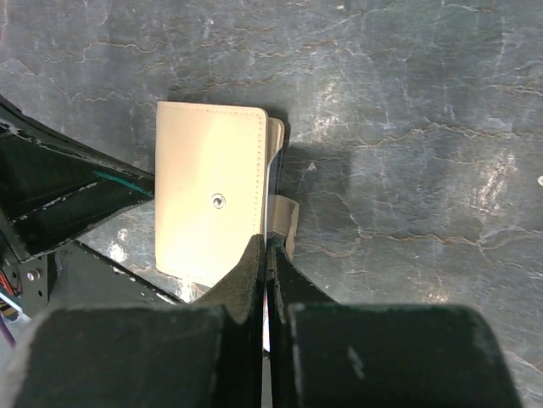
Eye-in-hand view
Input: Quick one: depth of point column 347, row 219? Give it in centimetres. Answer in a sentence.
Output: Point column 347, row 219 has a depth from the camera of 17.0 centimetres.
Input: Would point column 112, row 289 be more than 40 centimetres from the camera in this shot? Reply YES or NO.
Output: NO
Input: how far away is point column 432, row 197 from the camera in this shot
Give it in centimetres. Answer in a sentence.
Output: Point column 432, row 197 appears at a camera distance of 15.0 centimetres.
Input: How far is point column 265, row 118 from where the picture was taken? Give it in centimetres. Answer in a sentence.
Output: From where the picture was taken, point column 265, row 118 is about 16.1 centimetres away.
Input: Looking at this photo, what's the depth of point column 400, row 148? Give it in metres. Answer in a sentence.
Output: Point column 400, row 148 lies at roughly 0.151 metres from the camera.
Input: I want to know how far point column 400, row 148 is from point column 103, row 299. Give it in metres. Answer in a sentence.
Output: In the real scene, point column 400, row 148 and point column 103, row 299 are separated by 0.259 metres, point to point.
